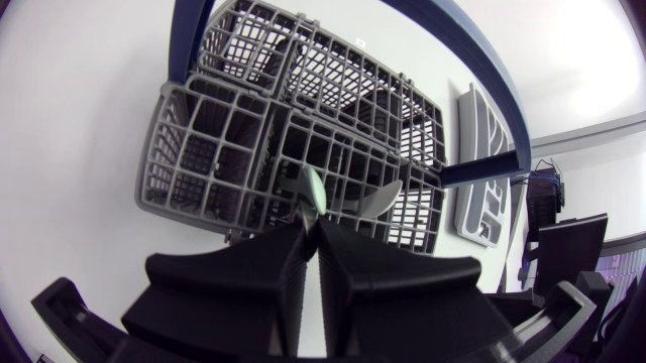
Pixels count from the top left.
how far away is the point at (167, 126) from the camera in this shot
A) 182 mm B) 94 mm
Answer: B) 94 mm
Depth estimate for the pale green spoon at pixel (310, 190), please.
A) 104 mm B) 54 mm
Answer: A) 104 mm
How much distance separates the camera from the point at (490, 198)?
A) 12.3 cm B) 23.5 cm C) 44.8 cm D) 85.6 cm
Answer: C) 44.8 cm
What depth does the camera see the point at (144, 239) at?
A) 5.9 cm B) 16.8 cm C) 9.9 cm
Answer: B) 16.8 cm
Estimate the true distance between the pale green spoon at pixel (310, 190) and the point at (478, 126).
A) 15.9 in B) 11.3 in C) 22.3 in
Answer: C) 22.3 in
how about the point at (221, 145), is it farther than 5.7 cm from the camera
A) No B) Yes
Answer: B) Yes
